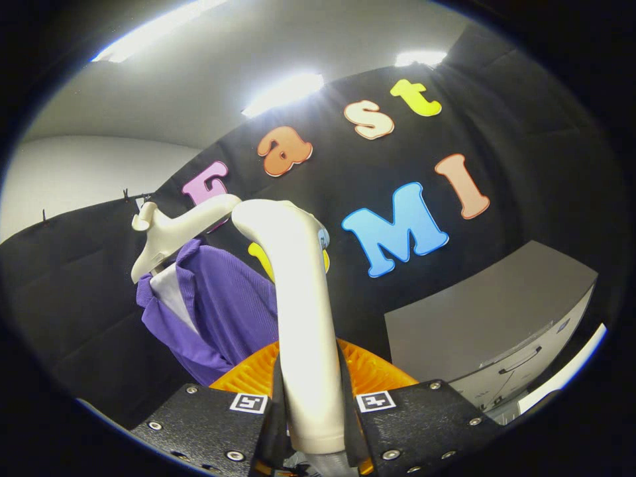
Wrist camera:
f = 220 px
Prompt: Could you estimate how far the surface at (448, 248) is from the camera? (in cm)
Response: Around 77.3 centimetres

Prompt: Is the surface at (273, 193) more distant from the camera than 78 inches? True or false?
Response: False

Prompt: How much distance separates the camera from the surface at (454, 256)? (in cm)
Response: Around 77.1 centimetres

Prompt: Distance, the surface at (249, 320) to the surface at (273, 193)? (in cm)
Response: Around 68.7 centimetres

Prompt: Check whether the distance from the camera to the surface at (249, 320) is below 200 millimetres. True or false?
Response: False

